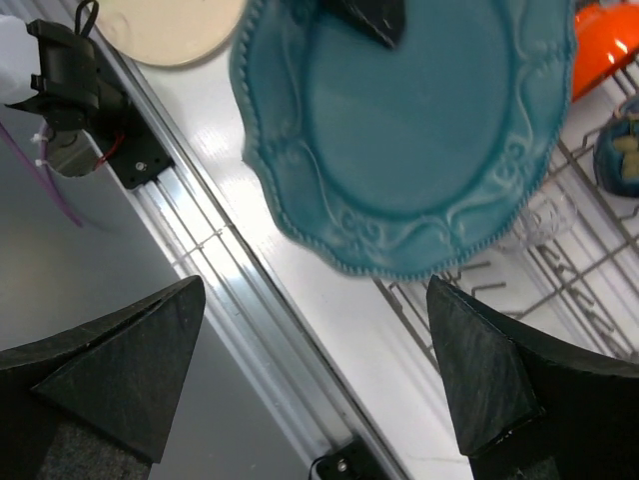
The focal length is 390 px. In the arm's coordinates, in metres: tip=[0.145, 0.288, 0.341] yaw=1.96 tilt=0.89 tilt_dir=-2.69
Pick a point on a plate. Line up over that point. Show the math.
Plate: pixel (397, 159)
Going straight down, the gripper lands at: (347, 256)
Error right in the picture ≈ 0.037 m
Error up in the picture ≈ 0.062 m
Picture right, in the arm's axes = (cos(yaw), sin(yaw)) = (cos(1.96), sin(1.96)) = (-0.379, 0.925)
Picture up, in the arm's axes = (-sin(yaw), cos(yaw)) = (-0.925, -0.379)
Move = error right * picture right + error up * picture up = 0.037 * (-0.379, 0.925) + 0.062 * (-0.925, -0.379) = (-0.071, 0.011) m
Target = tip + move = (0.145, 0.288) + (-0.071, 0.011) = (0.074, 0.299) m
Distance to move = sqrt((-0.071)^2 + 0.011^2) = 0.072 m
Lined up before moving (within 0.02 m)? 0.072 >= 0.02, so no
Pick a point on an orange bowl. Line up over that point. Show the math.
Orange bowl: pixel (606, 29)
Going straight down, the gripper lands at: (347, 256)
Error right in the picture ≈ 0.226 m
Error up in the picture ≈ 0.199 m
Picture right, in the arm's axes = (cos(yaw), sin(yaw)) = (cos(1.96), sin(1.96)) = (-0.379, 0.925)
Picture up, in the arm's axes = (-sin(yaw), cos(yaw)) = (-0.925, -0.379)
Move = error right * picture right + error up * picture up = 0.226 * (-0.379, 0.925) + 0.199 * (-0.925, -0.379) = (-0.270, 0.134) m
Target = tip + move = (0.145, 0.288) + (-0.270, 0.134) = (-0.125, 0.422) m
Distance to move = sqrt((-0.270)^2 + 0.134^2) = 0.301 m
Lined up before moving (within 0.02 m)? 0.301 >= 0.02, so no
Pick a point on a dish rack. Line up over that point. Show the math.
Dish rack: pixel (571, 287)
Going straight down, the gripper lands at: (347, 256)
Error right in the picture ≈ 0.258 m
Error up in the picture ≈ -0.033 m
Picture right, in the arm's axes = (cos(yaw), sin(yaw)) = (cos(1.96), sin(1.96)) = (-0.379, 0.925)
Picture up, in the arm's axes = (-sin(yaw), cos(yaw)) = (-0.925, -0.379)
Move = error right * picture right + error up * picture up = 0.258 * (-0.379, 0.925) + (-0.033) * (-0.925, -0.379) = (-0.067, 0.251) m
Target = tip + move = (0.145, 0.288) + (-0.067, 0.251) = (0.078, 0.539) m
Distance to move = sqrt((-0.067)^2 + 0.251^2) = 0.260 m
Lined up before moving (within 0.02 m)? 0.260 >= 0.02, so no
